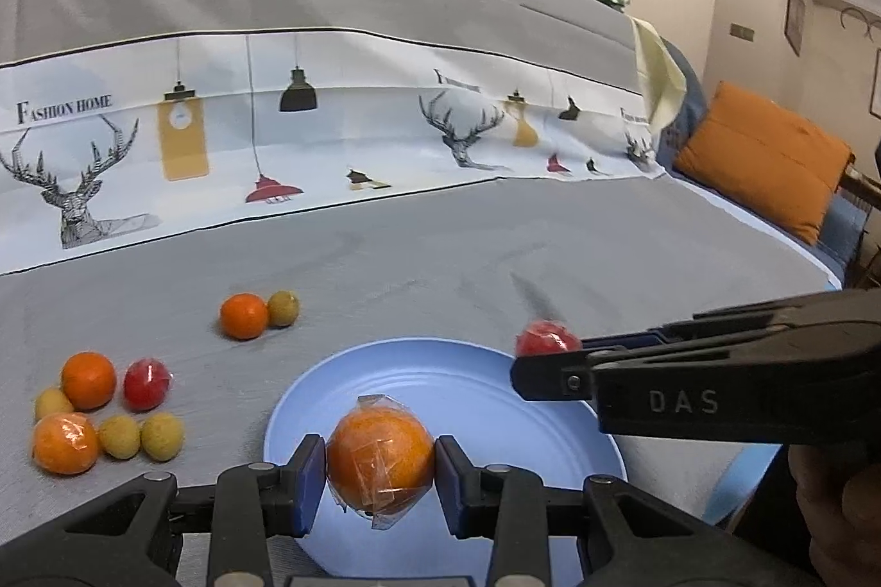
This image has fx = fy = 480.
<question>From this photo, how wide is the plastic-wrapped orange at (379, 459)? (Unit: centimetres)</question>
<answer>3 cm</answer>
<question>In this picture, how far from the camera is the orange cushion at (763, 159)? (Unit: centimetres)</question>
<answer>102 cm</answer>
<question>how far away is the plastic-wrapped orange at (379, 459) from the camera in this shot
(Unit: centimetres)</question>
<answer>13 cm</answer>
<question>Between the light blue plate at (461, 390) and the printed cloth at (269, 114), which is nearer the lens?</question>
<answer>the light blue plate</answer>
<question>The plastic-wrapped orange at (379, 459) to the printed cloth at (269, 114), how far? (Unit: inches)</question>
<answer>23 in</answer>
